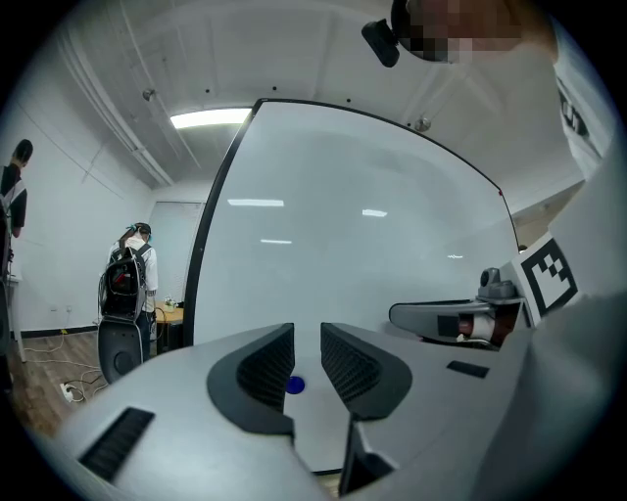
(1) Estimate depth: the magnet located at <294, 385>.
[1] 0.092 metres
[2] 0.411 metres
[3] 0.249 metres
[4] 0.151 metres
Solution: [4] 0.151 metres
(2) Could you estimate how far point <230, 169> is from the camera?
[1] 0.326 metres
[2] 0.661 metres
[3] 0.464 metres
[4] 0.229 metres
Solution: [4] 0.229 metres
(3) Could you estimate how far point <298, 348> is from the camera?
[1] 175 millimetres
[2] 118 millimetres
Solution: [1] 175 millimetres
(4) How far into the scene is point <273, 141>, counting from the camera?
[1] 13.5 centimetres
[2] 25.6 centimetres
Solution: [2] 25.6 centimetres
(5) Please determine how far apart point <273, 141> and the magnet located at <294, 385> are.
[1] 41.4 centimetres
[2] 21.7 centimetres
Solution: [1] 41.4 centimetres
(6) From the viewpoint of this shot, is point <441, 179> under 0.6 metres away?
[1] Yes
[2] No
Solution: [1] Yes
